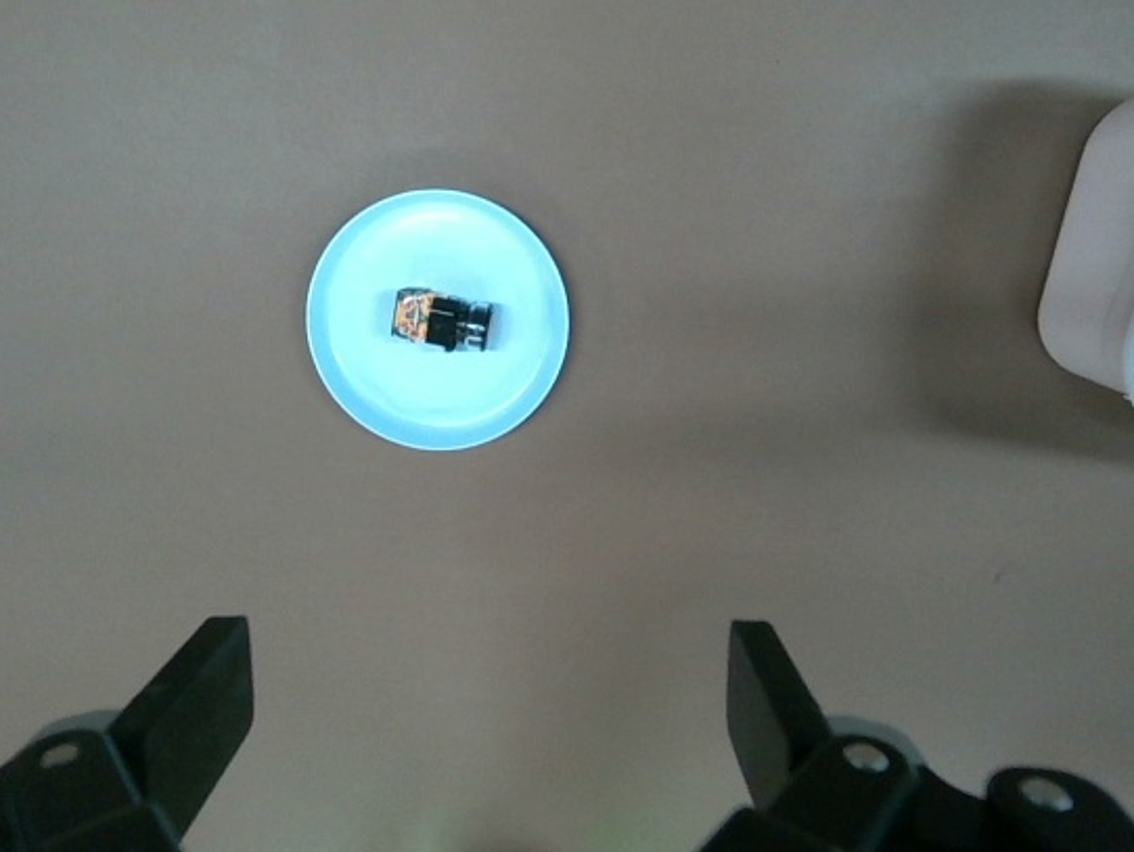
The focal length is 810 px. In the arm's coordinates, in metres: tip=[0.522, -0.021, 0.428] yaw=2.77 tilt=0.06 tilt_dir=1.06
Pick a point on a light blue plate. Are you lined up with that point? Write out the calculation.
Light blue plate: pixel (452, 243)
Where the gripper would land: (531, 358)
Error right in the image ≈ -0.054 m
Error up in the image ≈ 0.083 m
Image right, in the arm's axes = (cos(yaw), sin(yaw)) = (cos(2.77), sin(2.77)) = (-0.932, 0.363)
Image up, in the arm's axes = (-sin(yaw), cos(yaw)) = (-0.363, -0.932)
Move = error right × image right + error up × image up = -0.054 × (-0.932, 0.363) + 0.083 × (-0.363, -0.932) = (0.020, -0.097) m
Target = tip + move = (0.522, -0.021) + (0.020, -0.097) = (0.542, -0.118) m
Length of the move = √(0.020² + (-0.097)²) = 0.099 m
Lined up (within 0.02 m)? 0.099 ≥ 0.02, so no
